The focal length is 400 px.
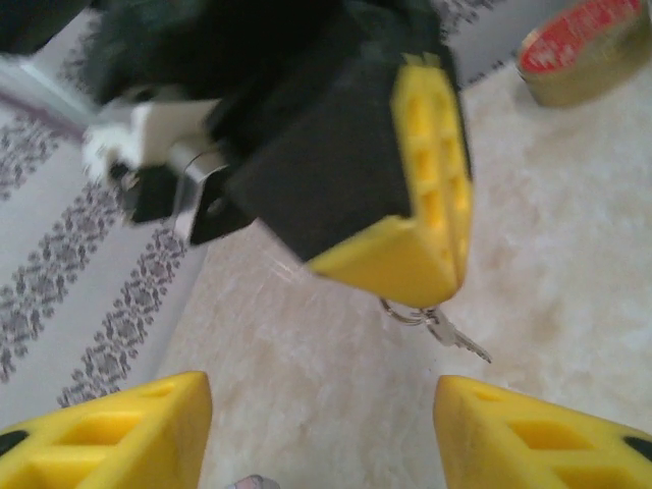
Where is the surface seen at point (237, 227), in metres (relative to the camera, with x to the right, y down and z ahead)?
(-0.038, -0.010, 0.190)

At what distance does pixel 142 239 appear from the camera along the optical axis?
0.700 m

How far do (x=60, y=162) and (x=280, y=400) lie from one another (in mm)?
541

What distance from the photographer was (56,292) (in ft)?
1.873

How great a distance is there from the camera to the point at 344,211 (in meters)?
0.096

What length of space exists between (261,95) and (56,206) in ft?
2.088

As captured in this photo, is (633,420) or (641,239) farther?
(641,239)

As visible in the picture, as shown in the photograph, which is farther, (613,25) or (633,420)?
(613,25)

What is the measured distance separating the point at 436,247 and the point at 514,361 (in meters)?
0.196

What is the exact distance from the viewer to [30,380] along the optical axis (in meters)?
0.511

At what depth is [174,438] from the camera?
0.242 feet

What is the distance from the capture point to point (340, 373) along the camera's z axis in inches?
13.93

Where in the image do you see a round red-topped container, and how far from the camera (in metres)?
[586, 46], 0.325 metres

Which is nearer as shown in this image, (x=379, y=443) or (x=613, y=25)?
(x=379, y=443)

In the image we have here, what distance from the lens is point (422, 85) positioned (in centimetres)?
9.6

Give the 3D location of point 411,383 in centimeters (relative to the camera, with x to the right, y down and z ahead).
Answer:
(6.8, 10.1, 29.8)

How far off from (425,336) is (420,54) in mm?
253

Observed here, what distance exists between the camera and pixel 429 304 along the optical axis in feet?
0.376
